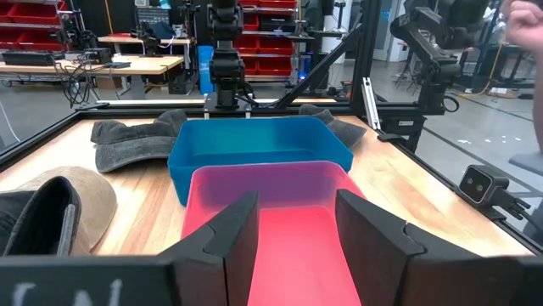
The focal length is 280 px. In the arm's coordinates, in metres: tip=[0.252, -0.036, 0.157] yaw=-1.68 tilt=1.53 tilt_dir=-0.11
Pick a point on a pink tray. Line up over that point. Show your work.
Pink tray: at (288, 229)
Going straight down, the gripper lands: below the image
Gap right in the image ~ 0.012 m
Gap up in the image ~ 0.191 m
Image right, in the arm's axes = (cos(yaw), sin(yaw)) = (cos(-1.68), sin(-1.68)) = (-0.109, -0.994)
Image up, in the arm's axes = (-sin(yaw), cos(yaw)) = (0.994, -0.109)
Move = gap right * image right + gap up * image up = 0.012 * (-0.109, -0.994) + 0.191 * (0.994, -0.109) = (0.189, -0.033) m
Goal = tip + move = (0.252, -0.036) + (0.189, -0.033) = (0.441, -0.069) m
Distance to move = sqrt(0.189**2 + (-0.033)**2) = 0.192 m
Lined up already (within 0.02 m)? 0.192 >= 0.02, so no
